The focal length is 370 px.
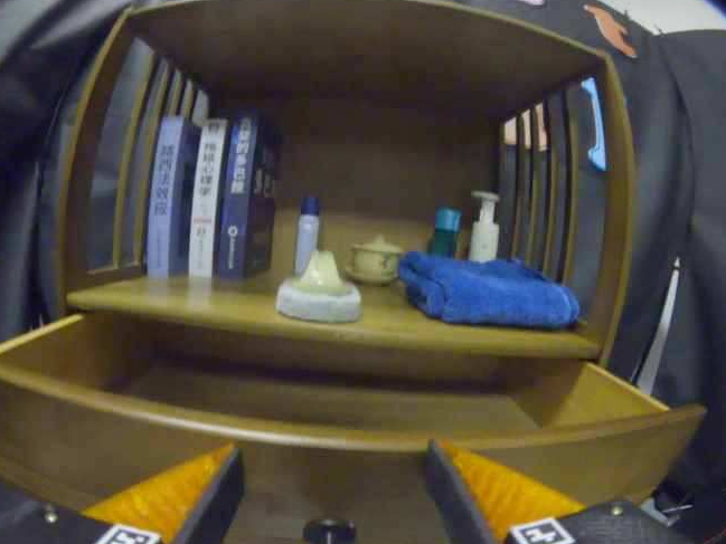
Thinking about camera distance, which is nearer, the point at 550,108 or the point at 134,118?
the point at 134,118

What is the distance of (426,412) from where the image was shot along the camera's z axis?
0.37 meters

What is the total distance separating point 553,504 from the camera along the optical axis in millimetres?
75

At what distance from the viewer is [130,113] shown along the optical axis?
0.58m

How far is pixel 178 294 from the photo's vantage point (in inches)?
13.32

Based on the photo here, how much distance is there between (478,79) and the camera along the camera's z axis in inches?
18.12

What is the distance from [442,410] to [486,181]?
1.555 feet

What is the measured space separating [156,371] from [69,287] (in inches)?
6.56

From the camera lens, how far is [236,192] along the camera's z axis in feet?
1.49

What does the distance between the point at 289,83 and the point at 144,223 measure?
357 millimetres

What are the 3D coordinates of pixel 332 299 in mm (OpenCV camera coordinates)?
(-25, 27, 305)

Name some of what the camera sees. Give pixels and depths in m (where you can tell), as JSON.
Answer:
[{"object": "small lidded ceramic jar", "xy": [376, 258], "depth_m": 0.522}, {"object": "folded blue towel", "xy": [487, 290], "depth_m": 0.337}, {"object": "blue cap", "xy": [310, 206], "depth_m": 0.536}, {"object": "white pump bottle", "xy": [484, 228], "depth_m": 0.556}, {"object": "wooden cabinet", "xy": [618, 228], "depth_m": 0.310}, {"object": "drawer", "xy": [82, 429]}]

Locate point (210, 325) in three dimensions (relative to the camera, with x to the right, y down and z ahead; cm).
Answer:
(-12.3, 4.8, 27.6)

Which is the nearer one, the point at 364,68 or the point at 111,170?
the point at 364,68

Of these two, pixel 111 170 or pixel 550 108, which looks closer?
pixel 550 108

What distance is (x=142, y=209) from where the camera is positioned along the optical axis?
1.344ft

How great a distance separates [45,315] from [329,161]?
65.9 centimetres

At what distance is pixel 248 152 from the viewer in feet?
1.48
